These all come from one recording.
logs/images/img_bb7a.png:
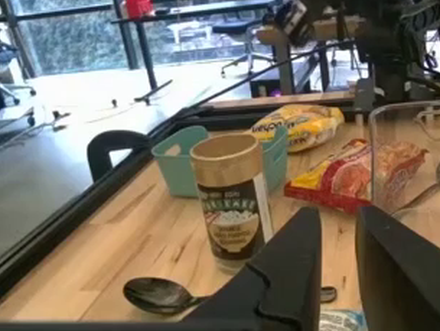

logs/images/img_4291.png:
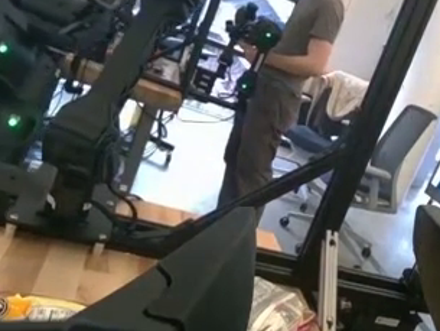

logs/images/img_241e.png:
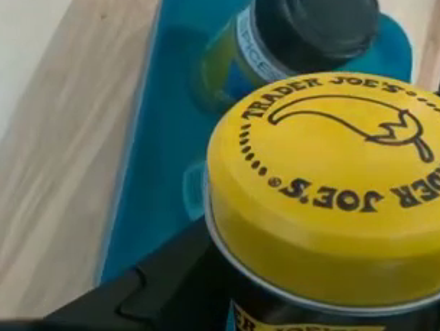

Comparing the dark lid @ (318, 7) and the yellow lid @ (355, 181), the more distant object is the dark lid.
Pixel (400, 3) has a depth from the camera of 318 mm.
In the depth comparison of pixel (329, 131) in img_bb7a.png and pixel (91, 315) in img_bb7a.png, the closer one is pixel (91, 315) in img_bb7a.png.
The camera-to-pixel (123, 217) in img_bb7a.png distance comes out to 573 mm.
